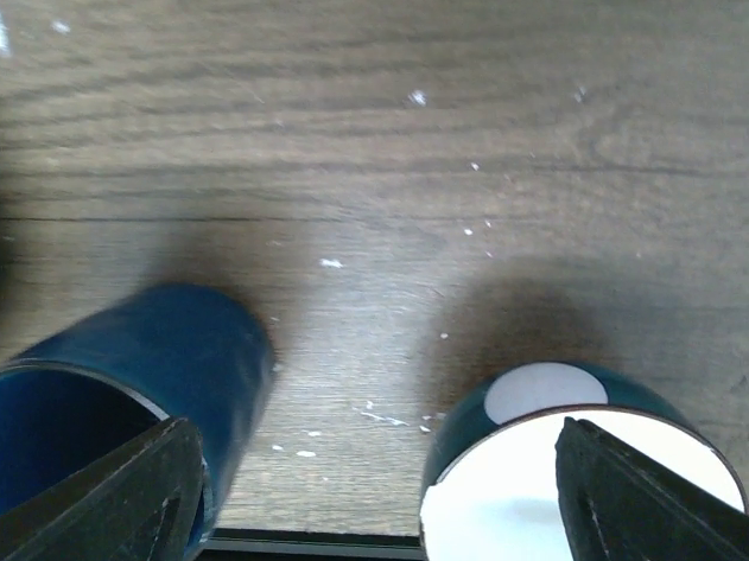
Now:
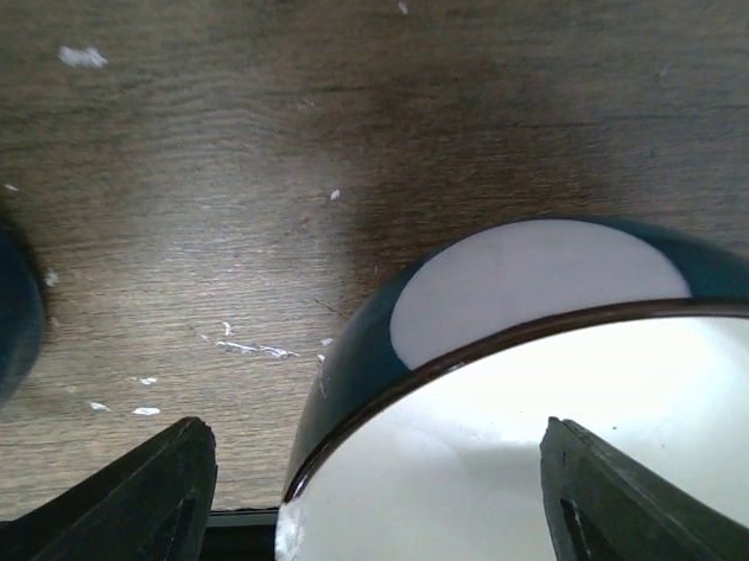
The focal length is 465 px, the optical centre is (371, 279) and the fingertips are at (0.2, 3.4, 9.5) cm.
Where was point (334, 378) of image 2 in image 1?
[453, 431]
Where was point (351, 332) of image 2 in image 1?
[465, 405]
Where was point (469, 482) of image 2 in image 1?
[516, 517]
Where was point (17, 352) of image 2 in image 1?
[260, 407]
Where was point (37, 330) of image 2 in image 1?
[265, 395]
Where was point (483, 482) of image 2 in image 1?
[523, 517]
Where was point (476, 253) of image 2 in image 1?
[522, 377]
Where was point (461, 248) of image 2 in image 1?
[516, 371]
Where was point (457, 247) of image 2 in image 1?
[514, 370]
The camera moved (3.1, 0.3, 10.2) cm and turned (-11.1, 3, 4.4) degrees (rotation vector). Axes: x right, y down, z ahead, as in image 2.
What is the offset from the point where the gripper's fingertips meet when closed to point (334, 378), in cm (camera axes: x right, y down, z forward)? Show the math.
In image 1: (453, 431)
Lens distortion: small
Without the rotation = (453, 431) rotated by (11.1, -3, -4.4) degrees = (433, 330)
Disparity in x = 433 - 334 = 99 px
Pixels from centre = 433 - 371 = 62 px
Depth = (focal length * move right - pixels from centre * move ahead) / disparity = (465 * 3.1 - 62 * 10.2) / 99 = (1441.5 - 632.4) / 99 = 809.1 / 99 = 8.2 cm
Right of the camera = (x - centre x) * depth / focal length = (334 - 371) * 8.2 / 465 = -0.7 cm
Down from the camera = (y - centre y) * depth / focal length = (378 - 279) * 8.2 / 465 = 1.7 cm
From the fingertips = (right, down, depth) - fingertips = (-0.7, 1.7, 8.2) - (0.2, 3.4, 9.5) = (-0.9, -1.7, -1.3) cm
If I closed now, would that point be between the fingertips? no
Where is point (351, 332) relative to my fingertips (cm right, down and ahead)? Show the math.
In image 1: (465, 405)
Lens distortion: small
Without the rotation = (465, 405) rotated by (11.1, -3, -4.4) degrees = (443, 305)
Disparity in x = 443 - 351 = 92 px
Pixels from centre = 443 - 371 = 72 px
Depth = (focal length * move right - pixels from centre * move ahead) / disparity = (465 * 3.1 - 72 * 10.2) / 92 = (1441.5 - 734.4) / 92 = 707.1 / 92 = 7.7 cm
Right of the camera = (x - centre x) * depth / focal length = (351 - 371) * 7.7 / 465 = -0.3 cm
Down from the camera = (y - centre y) * depth / focal length = (332 - 279) * 7.7 / 465 = 0.9 cm
From the fingertips = (right, down, depth) - fingertips = (-0.3, 0.9, 7.7) - (0.2, 3.4, 9.5) = (-0.5, -2.5, -1.8) cm
If I closed now, would that point be between the fingertips? no
